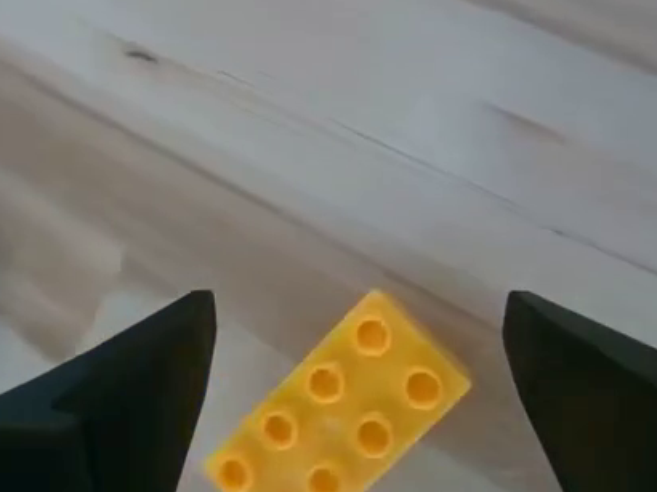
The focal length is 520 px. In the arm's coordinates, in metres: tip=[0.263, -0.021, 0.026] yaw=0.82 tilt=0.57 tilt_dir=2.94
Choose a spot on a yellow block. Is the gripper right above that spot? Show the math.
Yellow block: pixel (338, 406)
Spot straight below the gripper: (377, 310)
Error right in the picture ~ -0.010 m
Error up in the picture ~ -0.023 m
Picture right, in the arm's axes = (cos(yaw), sin(yaw)) = (cos(0.82), sin(0.82)) = (0.682, 0.731)
Picture up, in the arm's axes = (-sin(yaw), cos(yaw)) = (-0.731, 0.682)
Move = error right * picture right + error up * picture up = -0.010 * (0.682, 0.731) + (-0.023) * (-0.731, 0.682) = (0.010, -0.023) m
New position = tip + move = (0.263, -0.021) + (0.010, -0.023) = (0.273, -0.044) m
Length of the move = sqrt(0.010**2 + (-0.023)**2) = 0.025 m
Lined up (within 0.02 m)? 0.025 >= 0.02, so no
